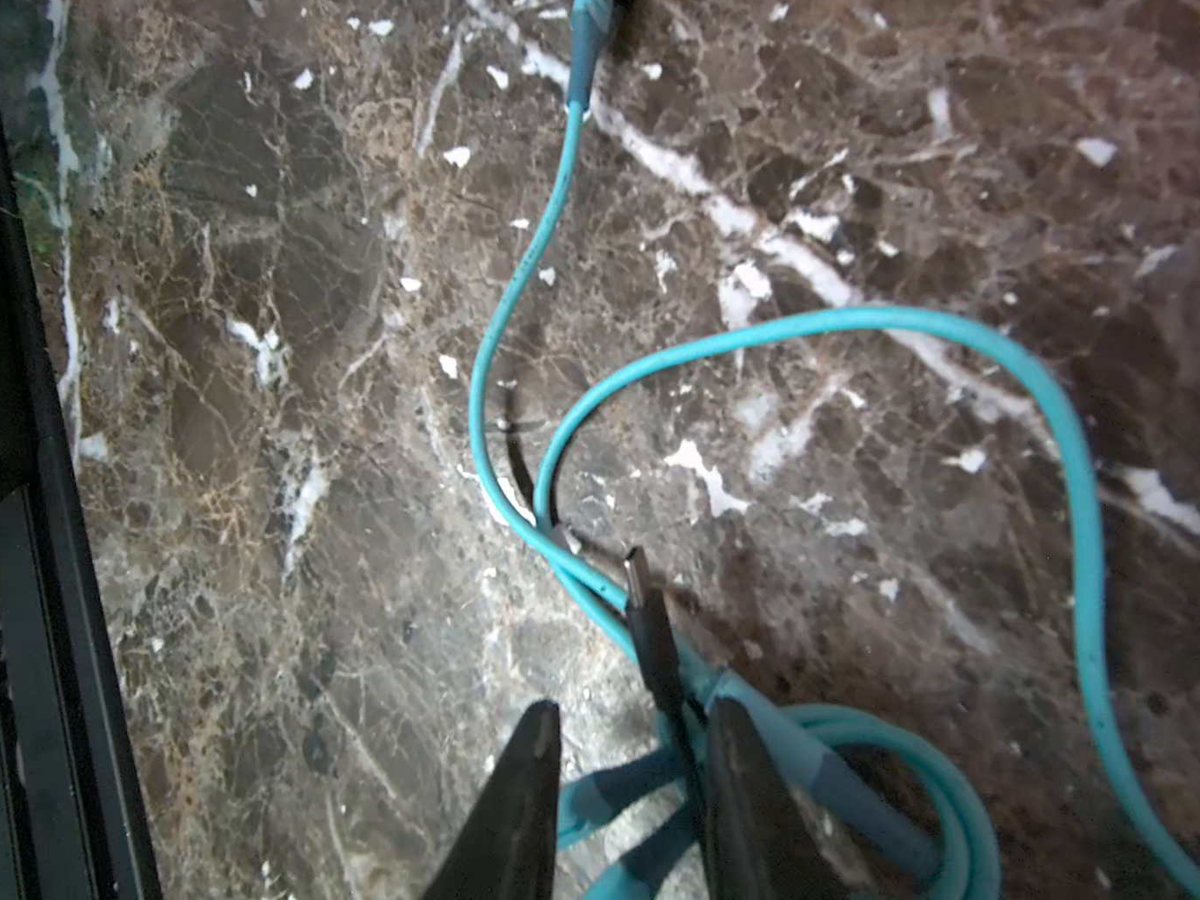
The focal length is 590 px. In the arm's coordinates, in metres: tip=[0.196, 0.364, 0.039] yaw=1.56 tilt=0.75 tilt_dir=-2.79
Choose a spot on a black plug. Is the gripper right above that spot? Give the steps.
Black plug: pixel (636, 592)
Where the gripper would land: (654, 704)
Offset right in the picture ≈ -0.003 m
Offset up in the picture ≈ 0.019 m
Picture right, in the arm's axes = (cos(yaw), sin(yaw)) = (cos(1.56), sin(1.56)) = (0.011, 1.000)
Picture up, in the arm's axes = (-sin(yaw), cos(yaw)) = (-1.000, 0.011)
Move = offset right · picture right + offset up · picture up = -0.003 · (0.011, 1.000) + 0.019 · (-1.000, 0.011) = (-0.019, -0.003) m
Goal = tip + move = (0.196, 0.364) + (-0.019, -0.003) = (0.177, 0.361) m
Distance to move = √((-0.019)² + (-0.003)²) = 0.019 m
Lined up (within 0.02 m)? 0.019 < 0.02, so yes
